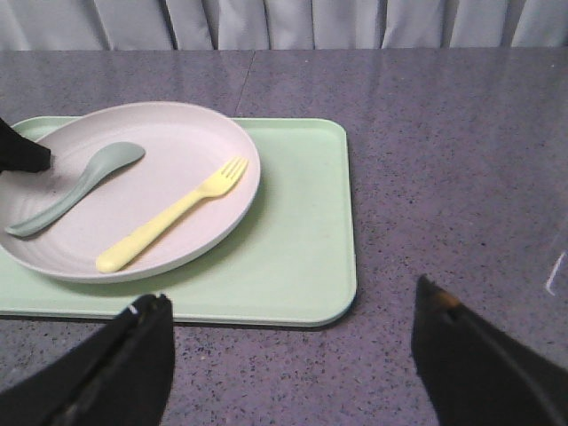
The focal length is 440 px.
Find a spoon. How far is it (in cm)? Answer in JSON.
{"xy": [119, 154], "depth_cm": 43.9}
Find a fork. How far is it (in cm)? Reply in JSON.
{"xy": [113, 259], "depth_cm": 33.8}
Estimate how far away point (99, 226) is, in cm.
37.9
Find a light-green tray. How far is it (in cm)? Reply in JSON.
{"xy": [282, 270], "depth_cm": 33.7}
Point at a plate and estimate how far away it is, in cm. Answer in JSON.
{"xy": [188, 139], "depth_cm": 46.4}
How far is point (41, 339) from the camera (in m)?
0.30
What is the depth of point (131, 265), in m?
0.34
